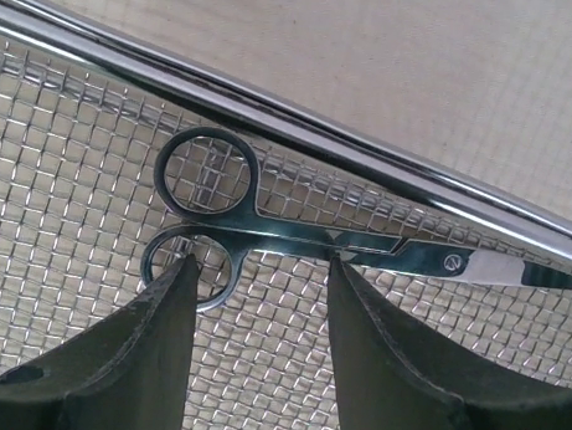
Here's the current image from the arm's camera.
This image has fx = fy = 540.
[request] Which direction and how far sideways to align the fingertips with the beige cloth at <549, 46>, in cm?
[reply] right 8.1
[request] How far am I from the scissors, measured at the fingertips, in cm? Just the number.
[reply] 1.3
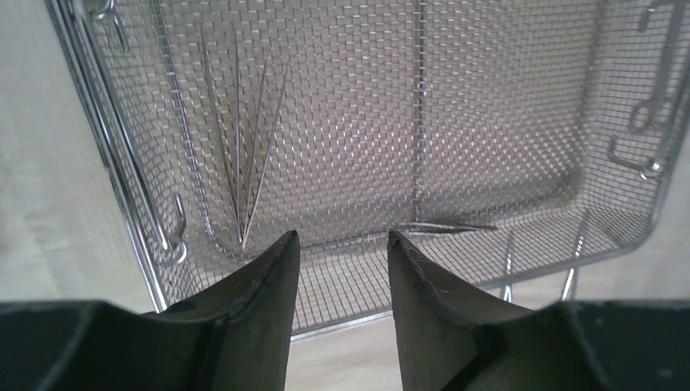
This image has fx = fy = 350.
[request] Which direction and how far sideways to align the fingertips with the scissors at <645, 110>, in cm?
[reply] right 21.5
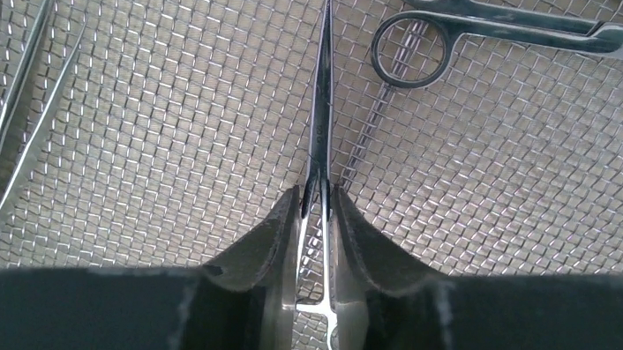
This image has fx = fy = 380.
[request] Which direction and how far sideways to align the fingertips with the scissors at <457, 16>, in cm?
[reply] right 4.8
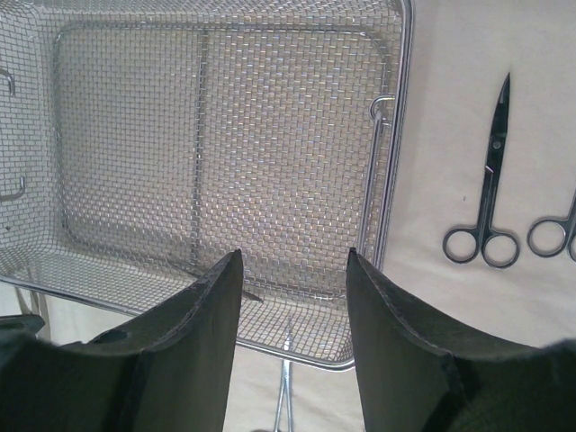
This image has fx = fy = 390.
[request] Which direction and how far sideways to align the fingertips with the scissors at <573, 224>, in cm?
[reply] right 19.2
